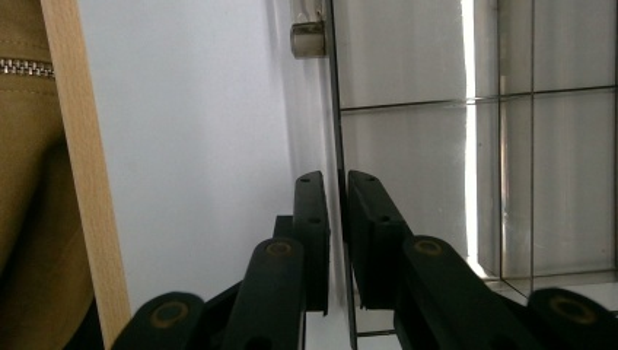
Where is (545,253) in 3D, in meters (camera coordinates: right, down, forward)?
(0.102, 0.033, 0.134)

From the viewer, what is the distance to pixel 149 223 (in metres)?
0.126

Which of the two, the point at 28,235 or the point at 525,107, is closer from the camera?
the point at 525,107

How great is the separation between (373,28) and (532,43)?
6.3 cm

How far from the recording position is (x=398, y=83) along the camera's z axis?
0.122 metres

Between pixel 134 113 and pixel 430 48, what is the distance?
0.377 feet

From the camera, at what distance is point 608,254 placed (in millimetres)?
135

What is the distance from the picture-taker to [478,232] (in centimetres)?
13.2

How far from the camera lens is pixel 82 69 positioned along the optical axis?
132 mm

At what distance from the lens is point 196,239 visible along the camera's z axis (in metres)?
0.128

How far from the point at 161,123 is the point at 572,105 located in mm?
162

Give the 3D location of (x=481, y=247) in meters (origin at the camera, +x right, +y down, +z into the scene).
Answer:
(0.073, 0.031, 0.133)

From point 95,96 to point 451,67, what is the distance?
0.444ft

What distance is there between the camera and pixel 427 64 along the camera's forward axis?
121 mm

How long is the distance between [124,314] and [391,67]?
15.6 cm

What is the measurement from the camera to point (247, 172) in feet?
0.408

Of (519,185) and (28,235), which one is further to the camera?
(28,235)

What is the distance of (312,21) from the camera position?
0.112 meters

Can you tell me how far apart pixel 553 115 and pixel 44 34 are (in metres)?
0.229

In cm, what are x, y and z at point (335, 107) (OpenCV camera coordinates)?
(1.1, -2.6, 12.2)

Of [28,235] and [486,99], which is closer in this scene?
[486,99]
